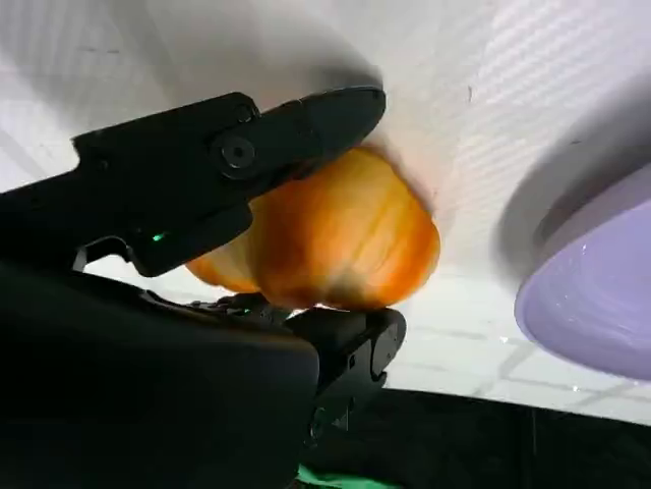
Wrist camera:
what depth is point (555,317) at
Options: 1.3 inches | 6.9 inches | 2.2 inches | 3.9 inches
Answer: 6.9 inches
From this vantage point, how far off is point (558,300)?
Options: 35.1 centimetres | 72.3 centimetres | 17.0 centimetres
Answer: 17.0 centimetres
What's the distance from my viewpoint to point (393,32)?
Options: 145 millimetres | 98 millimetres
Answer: 98 millimetres
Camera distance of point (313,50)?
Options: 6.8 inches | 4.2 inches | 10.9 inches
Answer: 4.2 inches
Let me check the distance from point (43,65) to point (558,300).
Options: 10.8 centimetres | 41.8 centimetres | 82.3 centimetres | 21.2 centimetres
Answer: 21.2 centimetres
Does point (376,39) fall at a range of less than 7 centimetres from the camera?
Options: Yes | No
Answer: No
